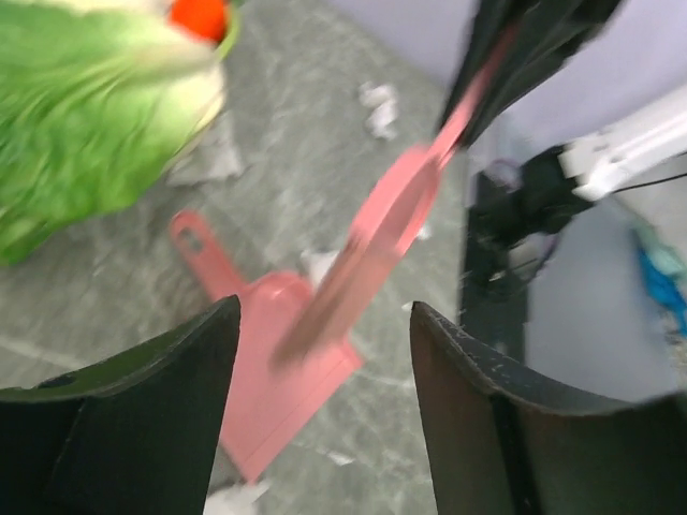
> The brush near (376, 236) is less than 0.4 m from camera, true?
Yes
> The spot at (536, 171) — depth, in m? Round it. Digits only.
0.51
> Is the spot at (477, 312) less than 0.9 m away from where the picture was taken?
Yes
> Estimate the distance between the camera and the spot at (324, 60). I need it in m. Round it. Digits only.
0.57
